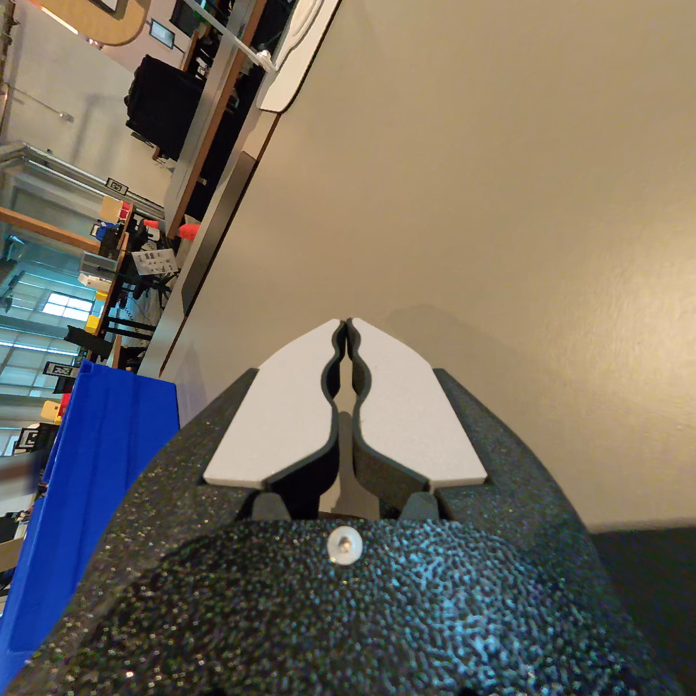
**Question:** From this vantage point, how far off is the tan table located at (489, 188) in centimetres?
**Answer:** around 12.7 centimetres

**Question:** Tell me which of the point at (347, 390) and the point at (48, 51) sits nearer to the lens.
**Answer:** the point at (347, 390)

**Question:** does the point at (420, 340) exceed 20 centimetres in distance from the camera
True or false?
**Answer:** false

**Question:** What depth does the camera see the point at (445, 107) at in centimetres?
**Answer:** around 15.7 centimetres

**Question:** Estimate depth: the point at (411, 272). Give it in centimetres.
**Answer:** around 14.8 centimetres

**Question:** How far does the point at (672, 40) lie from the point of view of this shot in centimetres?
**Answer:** around 9.2 centimetres

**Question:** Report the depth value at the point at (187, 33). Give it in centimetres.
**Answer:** around 422.2 centimetres

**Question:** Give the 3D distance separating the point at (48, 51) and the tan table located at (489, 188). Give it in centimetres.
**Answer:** around 857.3 centimetres

